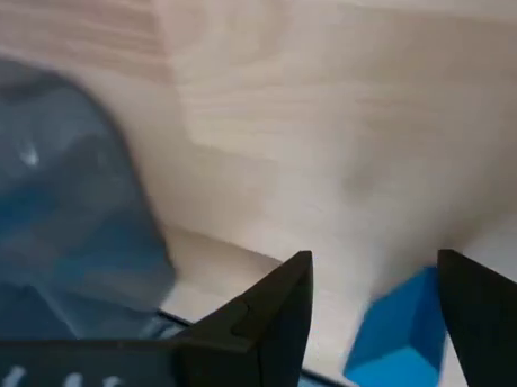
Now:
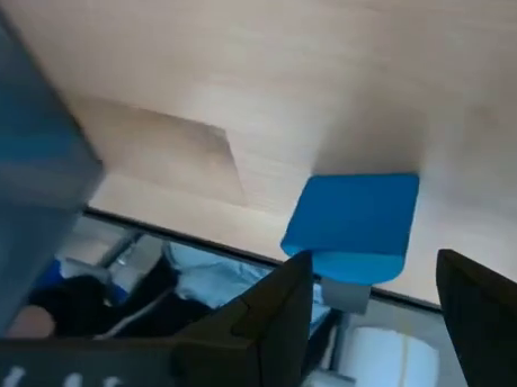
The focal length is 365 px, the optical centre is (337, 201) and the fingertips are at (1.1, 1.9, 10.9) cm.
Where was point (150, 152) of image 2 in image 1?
[216, 268]
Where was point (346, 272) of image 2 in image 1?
[388, 385]
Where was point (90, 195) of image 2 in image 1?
[162, 299]
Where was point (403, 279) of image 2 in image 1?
out of view
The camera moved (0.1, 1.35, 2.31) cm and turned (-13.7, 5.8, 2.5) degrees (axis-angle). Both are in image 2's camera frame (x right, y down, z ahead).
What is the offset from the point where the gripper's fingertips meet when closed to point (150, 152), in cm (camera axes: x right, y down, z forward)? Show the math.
Same point in image 1: (216, 268)
Lens distortion: small
With the camera's turn undone = (216, 268) rotated by (13.7, -5.8, -2.5) degrees = (177, 187)
Parallax in y = 187 − 152 = 35 px
Pixels from centre = 187 − 201 = -14 px
Depth = (focal length × move down − pixels from centre × move ahead) / parallax = (365 × 1.35 − (-14) × 2.31) / 35 = (492.75 − (-32.34)) / 35 = 525.09 / 35 = 15.0 cm
Right of the camera = (x − centre x) × depth / focal length = (150 − 337) × 15.0 / 365 = -7.7 cm
Down from the camera = (y − centre y) × depth / focal length = (152 − 201) × 15.0 / 365 = -2.0 cm
From the fingertips = (right, down, depth) − fingertips = (-7.7, -2.0, 15.0) − (1.1, 1.9, 10.9) = (-8.8, -3.9, 4.1) cm
If I closed now, would that point be between the fingertips? no
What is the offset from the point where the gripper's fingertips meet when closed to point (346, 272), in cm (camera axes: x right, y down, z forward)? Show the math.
Same point in image 1: (388, 385)
Lens distortion: too large to triangulate
Depth ≈ 11.0 cm
Right of the camera = (x − centre x) × depth / focal length = (346 − 337) × 11.0 / 365 = 0.3 cm
Down from the camera = (y − centre y) × depth / focal length = (272 − 201) × 11.0 / 365 = 2.1 cm
From the fingertips = (right, down, depth) − fingertips = (0.3, 2.1, 11.0) − (1.1, 1.9, 10.9) = (-0.8, 0.2, 0.1) cm
If I closed now, would that point be between the fingertips? yes
